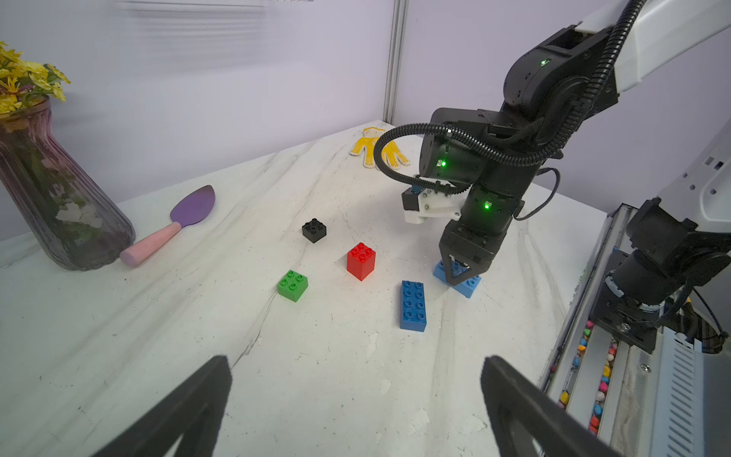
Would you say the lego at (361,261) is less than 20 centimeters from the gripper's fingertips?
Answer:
No.
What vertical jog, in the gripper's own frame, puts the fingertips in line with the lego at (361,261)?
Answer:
13.3 centimeters down.
